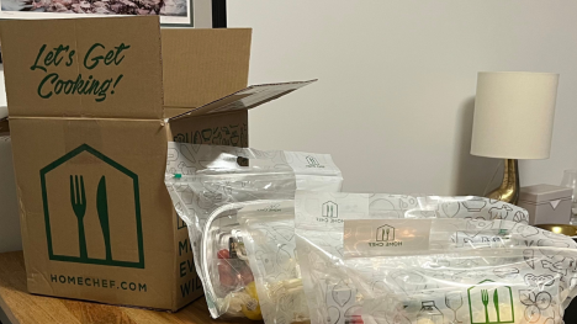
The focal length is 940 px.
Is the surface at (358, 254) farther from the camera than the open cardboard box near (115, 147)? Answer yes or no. no
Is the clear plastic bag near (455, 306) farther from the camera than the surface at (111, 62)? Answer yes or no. no
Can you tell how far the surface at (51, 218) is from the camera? Somewhere near 149.9 cm.
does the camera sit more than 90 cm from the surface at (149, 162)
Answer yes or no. yes
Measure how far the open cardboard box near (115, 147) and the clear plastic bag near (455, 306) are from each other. About 58.2 cm, straight-line.
